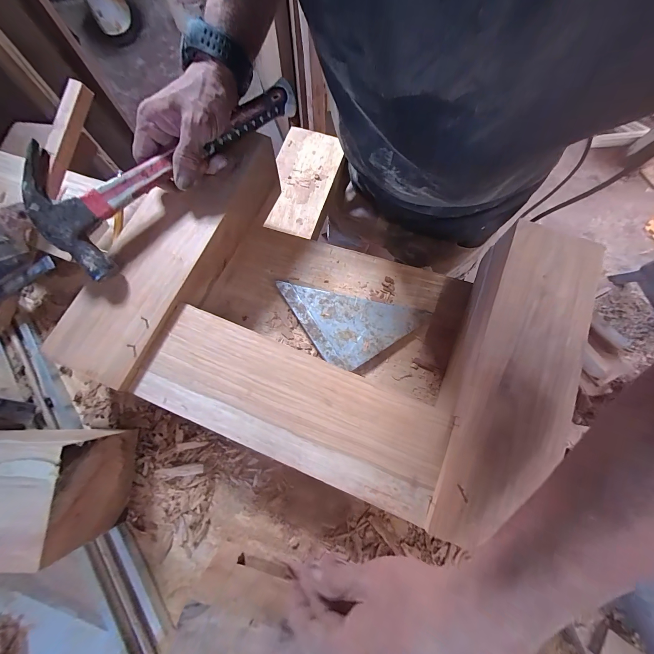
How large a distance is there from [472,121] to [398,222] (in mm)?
363

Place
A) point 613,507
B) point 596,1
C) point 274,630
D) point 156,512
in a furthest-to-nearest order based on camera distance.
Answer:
point 156,512
point 274,630
point 613,507
point 596,1

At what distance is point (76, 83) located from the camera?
38.1 cm

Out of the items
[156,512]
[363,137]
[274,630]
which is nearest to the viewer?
[274,630]

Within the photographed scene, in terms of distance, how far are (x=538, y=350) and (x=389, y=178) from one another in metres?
0.251

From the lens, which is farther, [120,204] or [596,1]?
[120,204]

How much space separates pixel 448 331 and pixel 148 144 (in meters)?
0.437

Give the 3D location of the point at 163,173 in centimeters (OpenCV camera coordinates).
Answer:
(-18.5, -17.4, 32.9)

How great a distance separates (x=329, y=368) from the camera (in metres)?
0.317

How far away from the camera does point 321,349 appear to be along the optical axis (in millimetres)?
397

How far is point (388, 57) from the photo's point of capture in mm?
194

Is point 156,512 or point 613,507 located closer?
point 613,507

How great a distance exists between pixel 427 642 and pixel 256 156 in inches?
19.51

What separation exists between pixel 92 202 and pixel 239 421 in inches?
10.76

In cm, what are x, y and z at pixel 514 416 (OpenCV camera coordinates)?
(18.8, 9.0, 29.2)

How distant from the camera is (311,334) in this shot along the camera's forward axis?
401 mm

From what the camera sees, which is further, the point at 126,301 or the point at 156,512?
the point at 156,512

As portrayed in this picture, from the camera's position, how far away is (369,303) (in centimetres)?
42.0

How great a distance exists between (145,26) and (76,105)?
6.469 feet

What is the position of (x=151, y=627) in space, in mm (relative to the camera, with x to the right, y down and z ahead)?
(-193, 329, 318)

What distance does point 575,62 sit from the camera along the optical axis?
0.447 feet

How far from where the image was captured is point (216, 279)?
397mm

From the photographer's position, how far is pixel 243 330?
13.12 inches
